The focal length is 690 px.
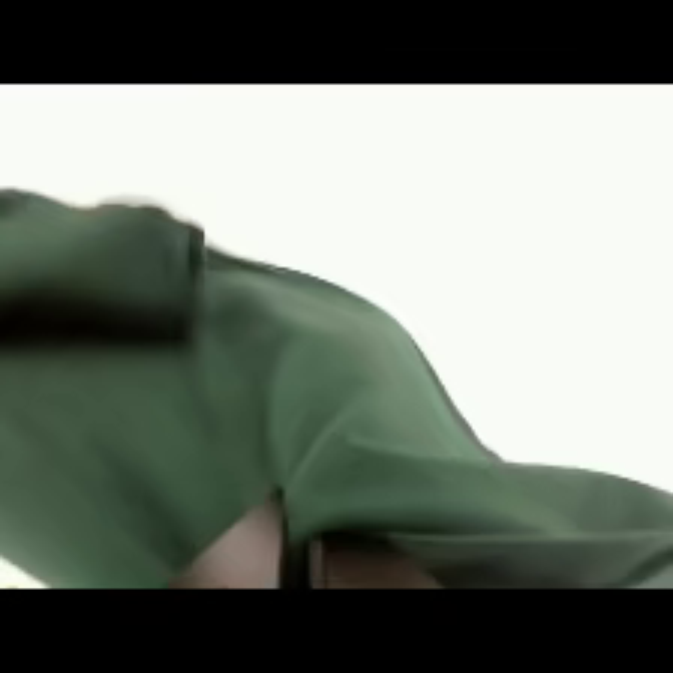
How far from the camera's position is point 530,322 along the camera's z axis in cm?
47.4

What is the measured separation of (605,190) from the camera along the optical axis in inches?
18.58

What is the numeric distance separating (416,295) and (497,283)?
6.0 cm

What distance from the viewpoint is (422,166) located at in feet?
1.778

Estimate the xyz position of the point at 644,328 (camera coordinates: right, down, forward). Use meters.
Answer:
(0.225, -0.029, 0.441)

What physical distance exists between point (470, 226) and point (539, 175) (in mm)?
58

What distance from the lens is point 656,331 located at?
17.26 inches

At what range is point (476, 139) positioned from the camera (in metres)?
0.526

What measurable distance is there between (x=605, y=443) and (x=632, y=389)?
0.039 m

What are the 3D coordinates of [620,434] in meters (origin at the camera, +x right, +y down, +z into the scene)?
(0.206, 0.038, 0.433)

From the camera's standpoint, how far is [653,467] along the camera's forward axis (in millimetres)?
422

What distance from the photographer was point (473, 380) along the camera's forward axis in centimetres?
48.1

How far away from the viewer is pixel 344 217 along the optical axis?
22.14 inches

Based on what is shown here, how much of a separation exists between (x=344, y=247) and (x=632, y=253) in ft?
0.688

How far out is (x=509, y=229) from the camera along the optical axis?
0.497 meters

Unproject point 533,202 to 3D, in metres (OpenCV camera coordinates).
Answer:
(0.173, -0.123, 0.494)

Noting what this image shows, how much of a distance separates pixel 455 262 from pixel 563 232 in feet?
0.250

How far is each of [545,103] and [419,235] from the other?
13.0 cm
